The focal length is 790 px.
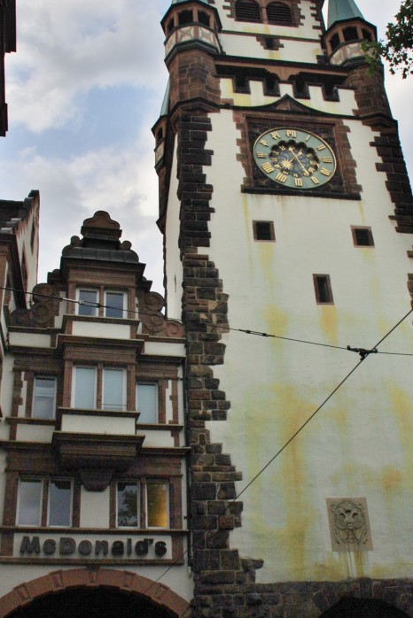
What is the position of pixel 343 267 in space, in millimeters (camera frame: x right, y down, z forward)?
(3629, -1093, 20995)

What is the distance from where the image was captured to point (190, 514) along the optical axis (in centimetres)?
1727

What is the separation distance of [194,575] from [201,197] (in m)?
9.76

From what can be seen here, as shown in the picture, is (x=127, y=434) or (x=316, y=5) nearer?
(x=127, y=434)

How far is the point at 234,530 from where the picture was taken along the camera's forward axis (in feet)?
56.0

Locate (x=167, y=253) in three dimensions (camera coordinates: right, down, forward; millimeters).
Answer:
(-1341, -1888, 27054)

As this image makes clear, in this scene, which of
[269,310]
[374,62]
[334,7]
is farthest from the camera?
[334,7]

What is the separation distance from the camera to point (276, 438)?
719 inches

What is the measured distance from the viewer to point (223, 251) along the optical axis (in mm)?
20674

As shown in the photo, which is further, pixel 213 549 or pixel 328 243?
pixel 328 243

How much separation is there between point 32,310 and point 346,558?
30.2ft

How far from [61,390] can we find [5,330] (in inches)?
74.2

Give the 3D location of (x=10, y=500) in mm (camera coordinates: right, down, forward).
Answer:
(-4134, 4041, 16817)

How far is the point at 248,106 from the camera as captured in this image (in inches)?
923

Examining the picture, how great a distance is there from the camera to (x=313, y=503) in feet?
58.0

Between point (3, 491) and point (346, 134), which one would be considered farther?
point (346, 134)

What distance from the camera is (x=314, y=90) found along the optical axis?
24.4 m

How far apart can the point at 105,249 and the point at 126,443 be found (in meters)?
5.49

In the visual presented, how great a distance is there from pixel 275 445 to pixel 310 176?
8270mm

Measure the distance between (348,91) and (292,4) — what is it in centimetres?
627

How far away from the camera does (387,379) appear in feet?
63.8

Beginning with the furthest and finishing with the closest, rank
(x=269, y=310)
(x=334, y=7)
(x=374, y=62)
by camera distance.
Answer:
(x=334, y=7)
(x=269, y=310)
(x=374, y=62)

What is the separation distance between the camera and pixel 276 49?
26897mm
